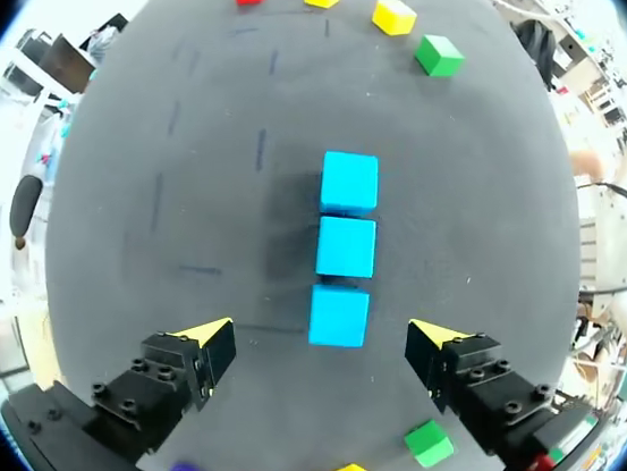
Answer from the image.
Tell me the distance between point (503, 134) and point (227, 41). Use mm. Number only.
290
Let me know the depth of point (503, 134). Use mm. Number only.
162
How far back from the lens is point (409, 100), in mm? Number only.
163
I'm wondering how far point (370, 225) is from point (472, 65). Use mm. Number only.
240
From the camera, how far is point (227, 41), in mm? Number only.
170
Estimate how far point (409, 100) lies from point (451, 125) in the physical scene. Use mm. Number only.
41
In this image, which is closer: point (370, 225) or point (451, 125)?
point (370, 225)
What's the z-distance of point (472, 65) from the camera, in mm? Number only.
170
